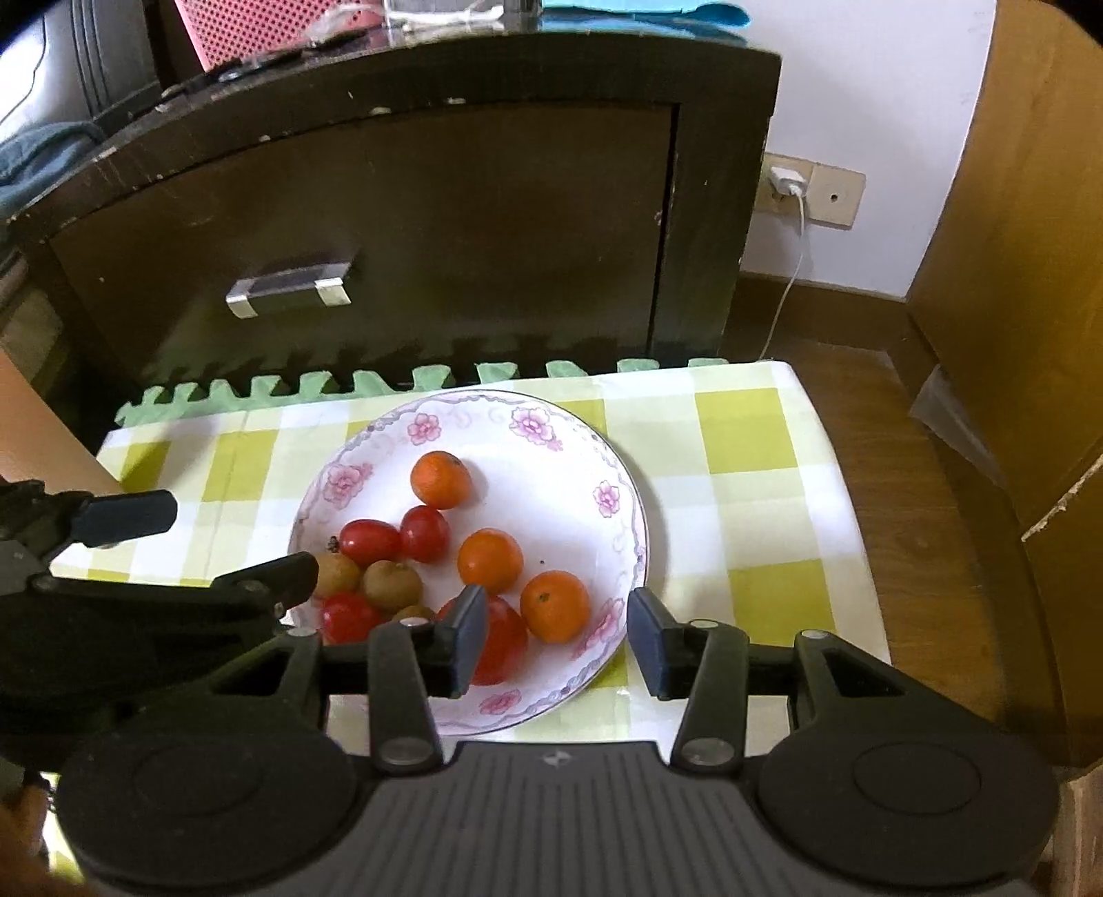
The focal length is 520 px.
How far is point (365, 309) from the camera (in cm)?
30.6
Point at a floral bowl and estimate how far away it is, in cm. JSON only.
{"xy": [553, 484], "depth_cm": 28.2}
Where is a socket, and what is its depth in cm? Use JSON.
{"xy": [836, 191], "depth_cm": 55.5}
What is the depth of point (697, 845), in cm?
4.1
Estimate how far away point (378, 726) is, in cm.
6.2
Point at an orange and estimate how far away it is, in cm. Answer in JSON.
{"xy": [553, 599], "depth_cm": 22.7}
